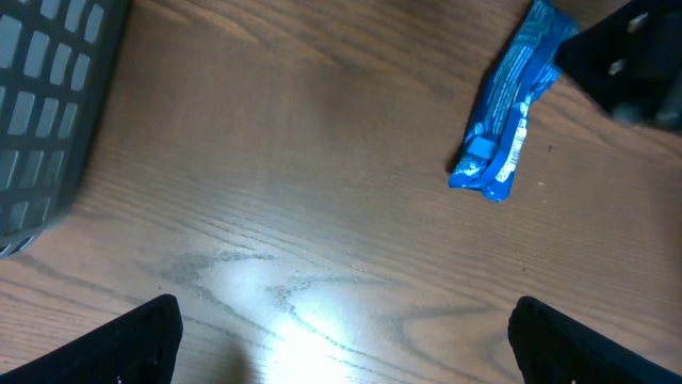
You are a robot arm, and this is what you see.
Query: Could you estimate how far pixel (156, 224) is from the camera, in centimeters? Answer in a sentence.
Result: Pixel (156, 224) has a depth from the camera of 31cm.
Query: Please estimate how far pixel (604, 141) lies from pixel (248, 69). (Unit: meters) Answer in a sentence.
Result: Pixel (604, 141) and pixel (248, 69) sit about 0.35m from each other.
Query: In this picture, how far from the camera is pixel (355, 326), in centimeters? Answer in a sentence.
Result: The z-distance from the camera to pixel (355, 326) is 33cm.
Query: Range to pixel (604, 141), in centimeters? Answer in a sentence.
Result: In camera coordinates, pixel (604, 141) has a depth of 34cm.
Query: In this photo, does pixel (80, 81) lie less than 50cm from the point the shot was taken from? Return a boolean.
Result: True
